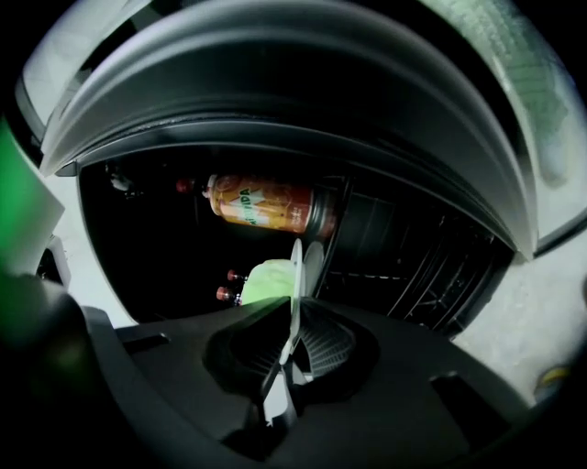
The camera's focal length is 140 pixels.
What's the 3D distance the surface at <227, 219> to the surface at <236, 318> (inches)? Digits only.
4.5

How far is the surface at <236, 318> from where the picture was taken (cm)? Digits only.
6.5

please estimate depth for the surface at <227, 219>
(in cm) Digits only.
15.0

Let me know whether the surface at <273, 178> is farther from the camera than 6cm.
Yes

